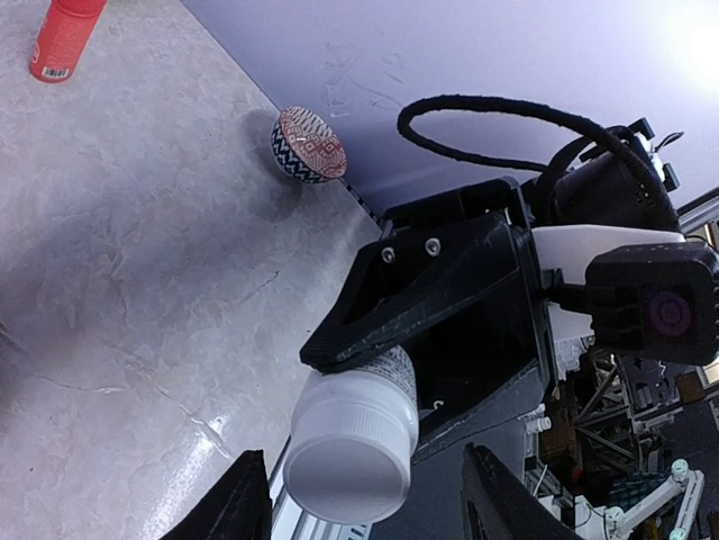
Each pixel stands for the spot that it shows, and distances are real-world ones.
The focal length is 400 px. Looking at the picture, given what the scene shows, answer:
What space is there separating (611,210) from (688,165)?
574mm

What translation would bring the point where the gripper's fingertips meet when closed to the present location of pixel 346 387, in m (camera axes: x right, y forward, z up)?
(-0.005, -0.002, 0.023)

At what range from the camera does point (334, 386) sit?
0.306ft

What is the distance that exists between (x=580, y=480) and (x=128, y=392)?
2937mm

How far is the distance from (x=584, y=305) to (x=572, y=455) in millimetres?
3332

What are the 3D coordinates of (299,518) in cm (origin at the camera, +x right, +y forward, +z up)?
(-5.4, 30.2, -21.8)

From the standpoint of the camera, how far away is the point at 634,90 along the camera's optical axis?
0.476 m

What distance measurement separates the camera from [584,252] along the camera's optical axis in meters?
0.139

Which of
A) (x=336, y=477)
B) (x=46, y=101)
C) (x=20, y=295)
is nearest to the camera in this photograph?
(x=336, y=477)

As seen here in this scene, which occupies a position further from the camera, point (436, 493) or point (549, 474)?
point (549, 474)

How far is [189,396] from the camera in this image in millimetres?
286

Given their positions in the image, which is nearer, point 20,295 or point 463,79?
point 20,295

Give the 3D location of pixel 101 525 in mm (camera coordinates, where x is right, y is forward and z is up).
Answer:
(-172, 185, -169)

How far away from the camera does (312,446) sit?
76 mm

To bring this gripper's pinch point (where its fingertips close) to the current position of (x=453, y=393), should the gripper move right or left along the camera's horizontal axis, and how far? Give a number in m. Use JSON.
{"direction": "right", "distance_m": 0.031}

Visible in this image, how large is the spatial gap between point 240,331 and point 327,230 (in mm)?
217

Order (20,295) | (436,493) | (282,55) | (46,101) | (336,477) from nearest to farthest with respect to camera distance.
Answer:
1. (336,477)
2. (20,295)
3. (46,101)
4. (436,493)
5. (282,55)

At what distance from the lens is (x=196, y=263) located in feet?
1.136

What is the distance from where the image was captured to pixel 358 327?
107mm

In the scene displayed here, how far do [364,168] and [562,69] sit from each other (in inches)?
14.70

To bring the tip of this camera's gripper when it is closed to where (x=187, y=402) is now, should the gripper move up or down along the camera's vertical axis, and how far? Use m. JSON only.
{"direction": "down", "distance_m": 0.053}

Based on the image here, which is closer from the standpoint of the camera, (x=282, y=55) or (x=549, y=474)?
(x=282, y=55)

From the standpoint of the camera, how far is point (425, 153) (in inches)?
25.12

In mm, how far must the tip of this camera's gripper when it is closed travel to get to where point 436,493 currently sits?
435

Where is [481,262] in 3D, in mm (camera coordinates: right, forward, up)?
(39, 124, 3)

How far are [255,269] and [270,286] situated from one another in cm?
2.3

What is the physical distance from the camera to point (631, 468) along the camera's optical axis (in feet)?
7.886
